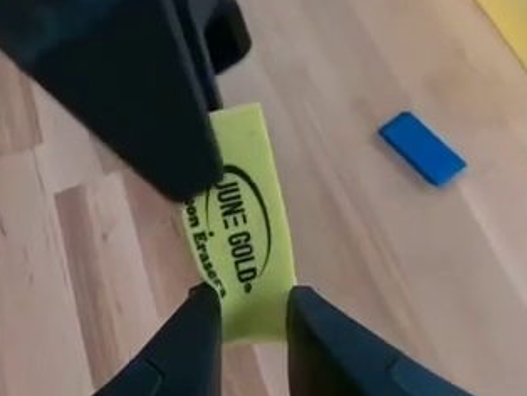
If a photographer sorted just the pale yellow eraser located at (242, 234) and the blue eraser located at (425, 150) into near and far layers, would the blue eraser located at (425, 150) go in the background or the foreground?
the background

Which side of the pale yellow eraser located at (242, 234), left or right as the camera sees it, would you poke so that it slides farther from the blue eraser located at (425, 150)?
right

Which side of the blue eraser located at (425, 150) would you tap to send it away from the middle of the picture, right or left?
left

